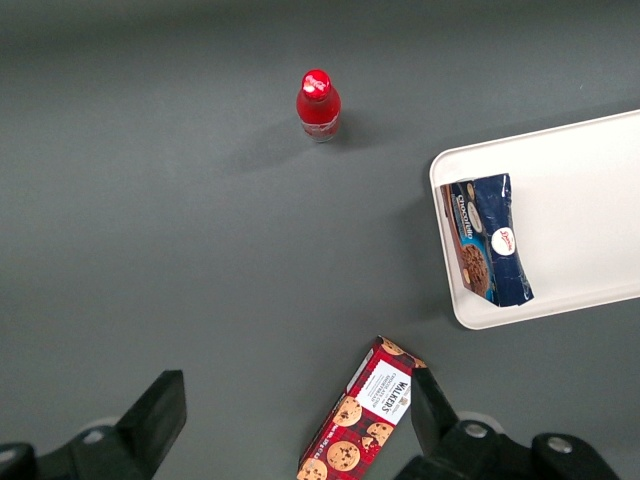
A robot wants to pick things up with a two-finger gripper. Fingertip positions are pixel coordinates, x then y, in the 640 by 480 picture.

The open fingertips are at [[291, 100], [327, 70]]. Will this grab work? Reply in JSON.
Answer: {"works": true}

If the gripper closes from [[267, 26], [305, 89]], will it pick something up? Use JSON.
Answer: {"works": false, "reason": "finger_hits_object"}

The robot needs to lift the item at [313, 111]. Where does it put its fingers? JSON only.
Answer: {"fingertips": [[290, 104], [344, 97]]}

